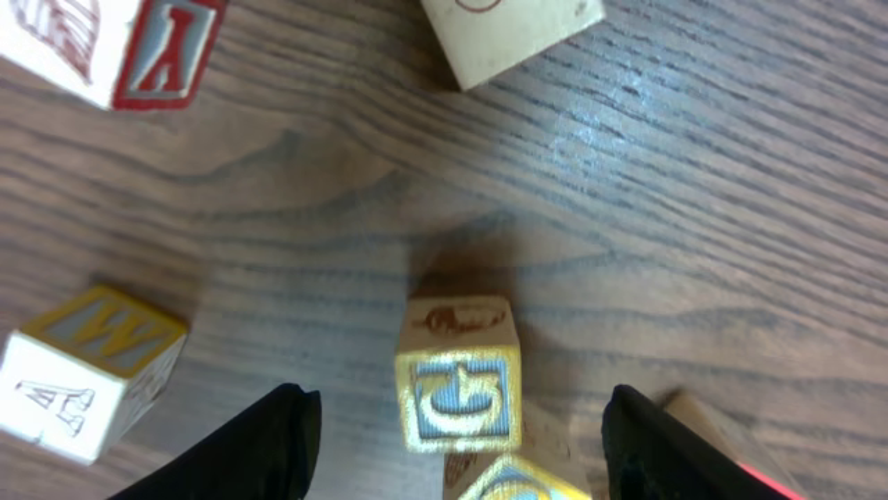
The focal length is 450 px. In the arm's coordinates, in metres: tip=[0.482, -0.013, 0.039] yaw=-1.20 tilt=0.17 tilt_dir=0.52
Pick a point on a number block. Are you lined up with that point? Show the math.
Number block: at (90, 356)
Spot straight below the gripper: (442, 378)
Error right in the image ≈ -0.091 m
Error up in the image ≈ 0.000 m
Image right, in the arm's axes = (cos(yaw), sin(yaw)) = (cos(-1.20), sin(-1.20)) = (0.362, -0.932)
Image up, in the arm's axes = (-sin(yaw), cos(yaw)) = (0.932, 0.362)
Move = error right * image right + error up * image up = -0.091 * (0.362, -0.932) + 0.000 * (0.932, 0.362) = (-0.033, 0.085) m
Goal = tip + move = (0.482, -0.013) + (-0.033, 0.085) = (0.449, 0.072) m
Length of the move = sqrt((-0.033)^2 + 0.085^2) = 0.091 m
Lined up (within 0.02 m)? 0.091 >= 0.02, so no
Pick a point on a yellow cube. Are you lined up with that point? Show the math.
Yellow cube: at (537, 472)
Spot straight below the gripper: (442, 378)
Error right in the image ≈ 0.025 m
Error up in the image ≈ -0.030 m
Image right, in the arm's axes = (cos(yaw), sin(yaw)) = (cos(-1.20), sin(-1.20)) = (0.362, -0.932)
Image up, in the arm's axes = (-sin(yaw), cos(yaw)) = (0.932, 0.362)
Move = error right * image right + error up * image up = 0.025 * (0.362, -0.932) + (-0.030) * (0.932, 0.362) = (-0.019, -0.034) m
Goal = tip + move = (0.482, -0.013) + (-0.019, -0.034) = (0.463, -0.047) m
Length of the move = sqrt((-0.019)^2 + (-0.034)^2) = 0.039 m
Lined up (within 0.02 m)? 0.039 >= 0.02, so no
